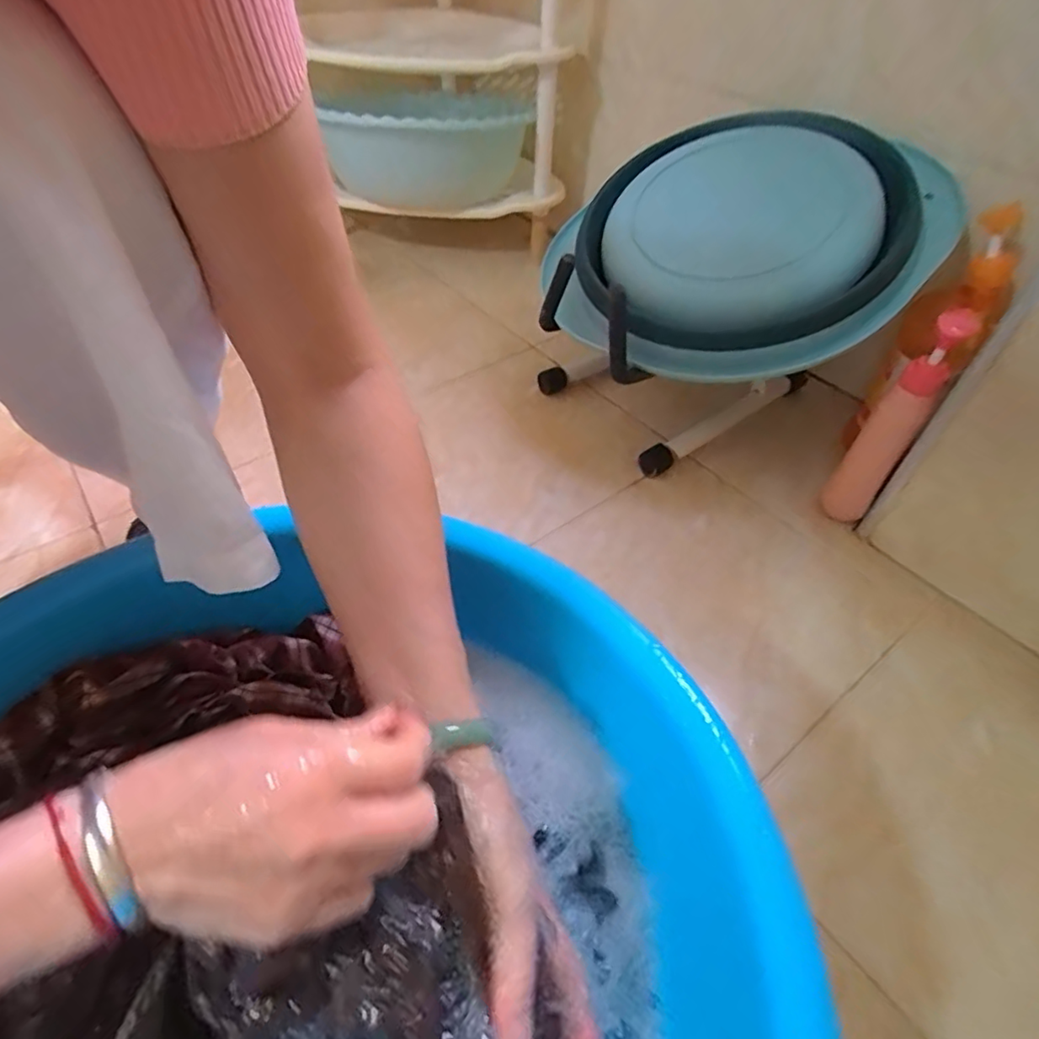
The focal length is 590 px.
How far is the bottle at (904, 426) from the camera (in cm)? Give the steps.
Edge pixels: (969, 310), (830, 519)
Real size ≈ 25.6 cm
Size in the image = √((969 - 830)² + (519 - 310)²) = 251 px
Distance from the camera = focal length × real size / size in the image = 590 × 25.6 / 251 = 60.2 cm
